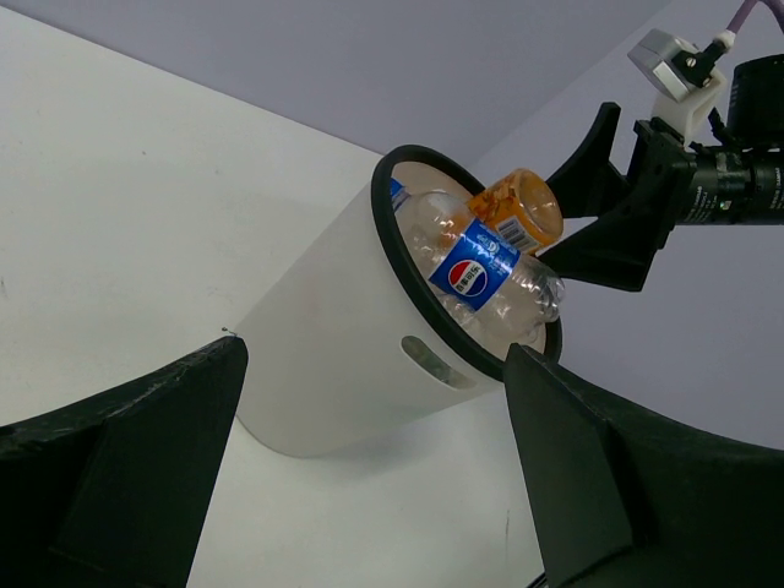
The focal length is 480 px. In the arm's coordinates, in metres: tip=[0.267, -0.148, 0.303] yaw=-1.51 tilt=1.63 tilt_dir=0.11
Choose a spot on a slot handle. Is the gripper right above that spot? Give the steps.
Slot handle: at (431, 358)
Where the gripper would land: (77, 552)
Offset right in the image ≈ 0.103 m
Offset up in the image ≈ 0.086 m
Image right, in the arm's axes = (cos(yaw), sin(yaw)) = (cos(-1.51), sin(-1.51)) = (0.061, -0.998)
Image up, in the arm's axes = (-sin(yaw), cos(yaw)) = (0.998, 0.061)
Move = offset right × image right + offset up × image up = 0.103 × (0.061, -0.998) + 0.086 × (0.998, 0.061) = (0.092, -0.098) m
New position = tip + move = (0.267, -0.148) + (0.092, -0.098) = (0.359, -0.246) m
Length of the move = √(0.092² + (-0.098)²) = 0.134 m
Lined up (within 0.02 m)? 0.134 ≥ 0.02, so no
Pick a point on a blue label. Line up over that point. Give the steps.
Blue label: at (484, 273)
Where the gripper would land: (77, 552)
Offset right in the image ≈ 0.125 m
Offset up in the image ≈ 0.151 m
Image right, in the arm's axes = (cos(yaw), sin(yaw)) = (cos(-1.51), sin(-1.51)) = (0.061, -0.998)
Image up, in the arm's axes = (-sin(yaw), cos(yaw)) = (0.998, 0.061)
Move = offset right × image right + offset up × image up = 0.125 × (0.061, -0.998) + 0.151 × (0.998, 0.061) = (0.158, -0.116) m
New position = tip + move = (0.267, -0.148) + (0.158, -0.116) = (0.425, -0.264) m
Length of the move = √(0.158² + (-0.116)²) = 0.196 m
Lined up before moving (within 0.02 m)? 0.196 ≥ 0.02, so no
